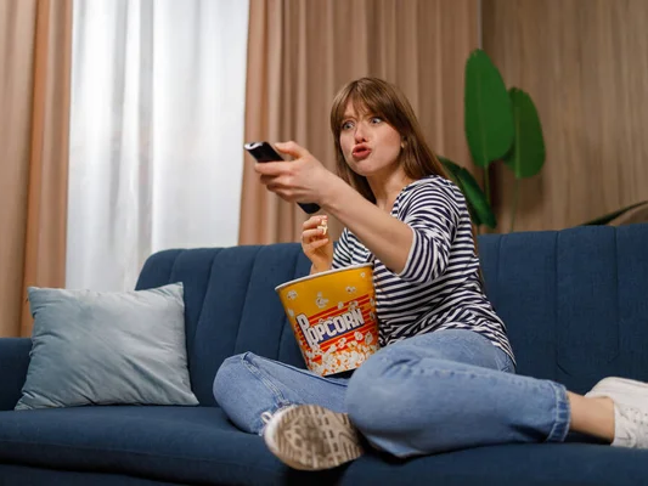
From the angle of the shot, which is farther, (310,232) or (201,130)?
(201,130)

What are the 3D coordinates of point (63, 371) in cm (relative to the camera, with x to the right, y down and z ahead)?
(-65, 32, 203)

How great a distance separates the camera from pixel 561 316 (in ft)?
5.84

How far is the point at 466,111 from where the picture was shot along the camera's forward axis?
3507mm

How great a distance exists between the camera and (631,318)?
1704 mm

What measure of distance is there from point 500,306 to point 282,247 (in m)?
0.67

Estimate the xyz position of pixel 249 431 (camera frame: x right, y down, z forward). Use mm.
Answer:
(-135, 345, 1474)

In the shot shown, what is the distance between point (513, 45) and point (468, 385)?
10.1 feet

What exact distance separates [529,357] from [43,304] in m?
1.25

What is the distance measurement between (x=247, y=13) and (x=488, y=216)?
1.34m

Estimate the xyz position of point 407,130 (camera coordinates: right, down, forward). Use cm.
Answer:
(18, -24, 170)

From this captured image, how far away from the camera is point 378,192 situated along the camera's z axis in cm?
178

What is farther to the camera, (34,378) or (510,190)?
(510,190)

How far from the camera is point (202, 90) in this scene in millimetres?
3228

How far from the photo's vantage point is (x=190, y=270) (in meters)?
2.38

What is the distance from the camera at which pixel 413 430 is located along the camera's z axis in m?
1.09

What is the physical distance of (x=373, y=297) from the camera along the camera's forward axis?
5.13 ft

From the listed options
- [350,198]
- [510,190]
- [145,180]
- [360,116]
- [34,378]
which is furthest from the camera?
[510,190]

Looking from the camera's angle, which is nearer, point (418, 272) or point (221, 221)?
point (418, 272)

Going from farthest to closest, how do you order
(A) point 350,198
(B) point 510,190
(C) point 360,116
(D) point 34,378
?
(B) point 510,190 > (D) point 34,378 > (C) point 360,116 > (A) point 350,198

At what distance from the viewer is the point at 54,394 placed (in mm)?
2005

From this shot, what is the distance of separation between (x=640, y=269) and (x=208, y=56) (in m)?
2.07

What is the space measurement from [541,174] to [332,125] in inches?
84.4
